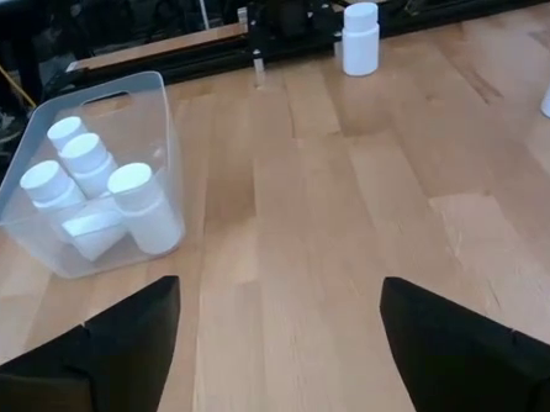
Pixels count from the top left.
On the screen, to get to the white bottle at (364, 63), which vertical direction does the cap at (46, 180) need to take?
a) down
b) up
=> b
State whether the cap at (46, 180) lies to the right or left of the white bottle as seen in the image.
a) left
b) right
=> a
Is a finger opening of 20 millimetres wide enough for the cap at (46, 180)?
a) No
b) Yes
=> a
